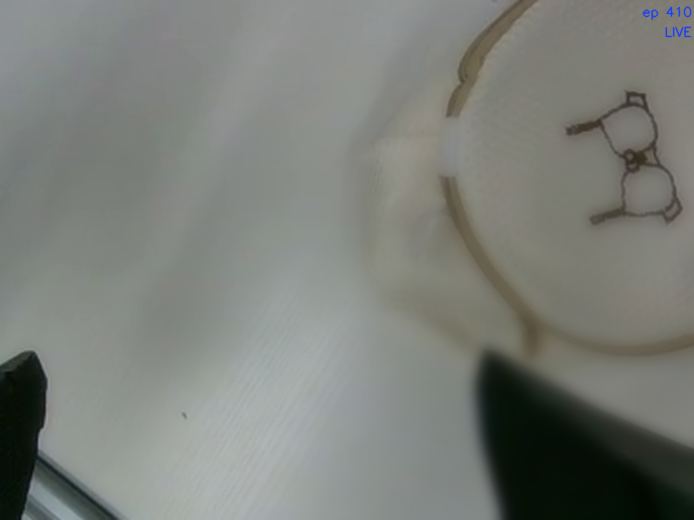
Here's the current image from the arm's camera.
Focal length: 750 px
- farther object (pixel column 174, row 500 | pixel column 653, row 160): Pixel column 174, row 500.
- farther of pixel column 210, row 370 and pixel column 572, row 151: Pixel column 210, row 370.
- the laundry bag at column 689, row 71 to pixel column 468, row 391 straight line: 171 mm.
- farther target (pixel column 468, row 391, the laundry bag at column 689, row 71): Pixel column 468, row 391.
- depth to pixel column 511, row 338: 352 mm.
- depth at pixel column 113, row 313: 421 mm.
